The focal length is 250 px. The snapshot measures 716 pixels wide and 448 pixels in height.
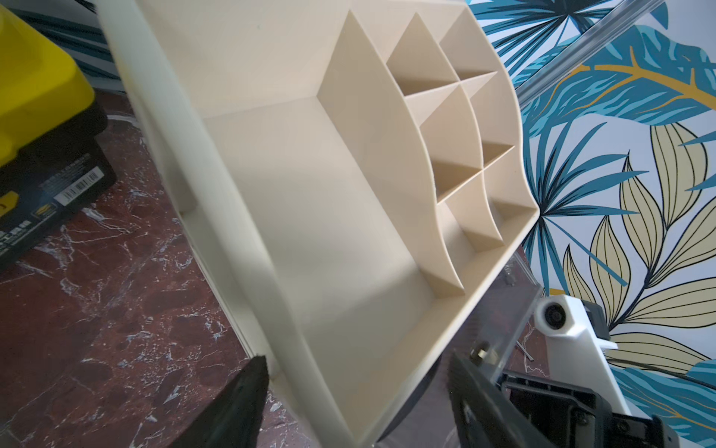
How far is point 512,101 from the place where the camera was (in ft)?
0.578

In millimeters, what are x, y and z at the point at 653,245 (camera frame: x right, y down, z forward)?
(556, 40, 468)

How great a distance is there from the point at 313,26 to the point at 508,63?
22.52 inches

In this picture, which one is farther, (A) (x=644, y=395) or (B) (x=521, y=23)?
(A) (x=644, y=395)

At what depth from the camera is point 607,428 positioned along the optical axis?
16.2cm

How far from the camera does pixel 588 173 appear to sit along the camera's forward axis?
0.540m

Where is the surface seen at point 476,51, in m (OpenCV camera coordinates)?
(0.085, -0.114, 0.178)

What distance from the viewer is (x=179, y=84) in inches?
2.75

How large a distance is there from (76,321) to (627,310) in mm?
866

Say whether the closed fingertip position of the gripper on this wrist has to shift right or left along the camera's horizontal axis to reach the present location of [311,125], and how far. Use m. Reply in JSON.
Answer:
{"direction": "left", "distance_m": 0.029}

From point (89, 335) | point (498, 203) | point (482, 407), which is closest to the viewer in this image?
point (482, 407)

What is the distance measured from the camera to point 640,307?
492 millimetres

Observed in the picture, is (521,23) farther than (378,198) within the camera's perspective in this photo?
Yes

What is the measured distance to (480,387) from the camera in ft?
0.243

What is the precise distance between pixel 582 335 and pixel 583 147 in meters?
0.514

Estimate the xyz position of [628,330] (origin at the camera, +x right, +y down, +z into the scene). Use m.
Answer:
(0.555, 0.207, 0.511)

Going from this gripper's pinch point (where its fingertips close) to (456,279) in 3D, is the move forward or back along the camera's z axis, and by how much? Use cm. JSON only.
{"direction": "forward", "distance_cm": 5.0}

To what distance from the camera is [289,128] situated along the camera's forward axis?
0.504 feet

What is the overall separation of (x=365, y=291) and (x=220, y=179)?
0.331 feet

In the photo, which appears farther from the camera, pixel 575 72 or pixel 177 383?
pixel 575 72

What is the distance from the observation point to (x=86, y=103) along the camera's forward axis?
183 mm

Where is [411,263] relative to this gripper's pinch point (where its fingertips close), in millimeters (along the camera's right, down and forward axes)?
(35, -26, 68)

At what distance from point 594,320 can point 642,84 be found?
0.519m

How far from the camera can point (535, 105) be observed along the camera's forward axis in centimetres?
61.7

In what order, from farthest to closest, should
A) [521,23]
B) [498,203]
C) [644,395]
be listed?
[644,395] > [521,23] > [498,203]

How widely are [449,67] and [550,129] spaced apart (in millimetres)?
610

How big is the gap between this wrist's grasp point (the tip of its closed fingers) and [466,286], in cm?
8.9
